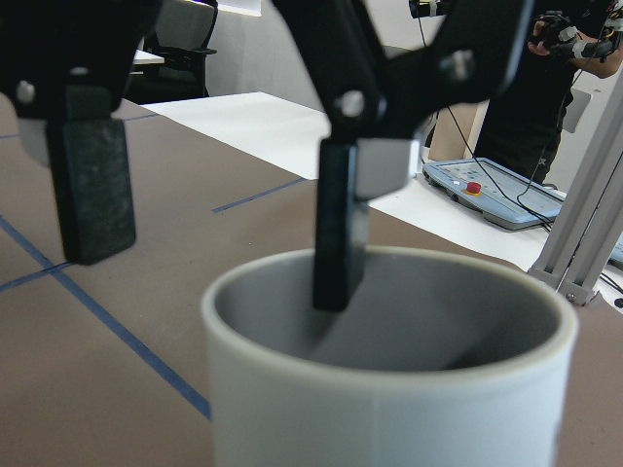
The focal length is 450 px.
Please compute the straight-line distance between pixel <424, 362> and pixel <303, 296>. Use cm. -> 4.4 cm
Note to self: check how much farther pixel <18, 94> is from the camera than pixel <343, 449>. Use cm. -> 3.5 cm
Could you figure out which of pixel <193, 307> and pixel <424, 362> is farther away? -> Pixel <193, 307>
Is pixel <474, 330> in front of pixel <55, 269>, as seen from the camera? -> Yep
Depth reading at pixel <303, 296>, in cm? -> 13.9 cm
How far is pixel <474, 330> located from pixel <193, 307>, in cm? -> 34.6 cm
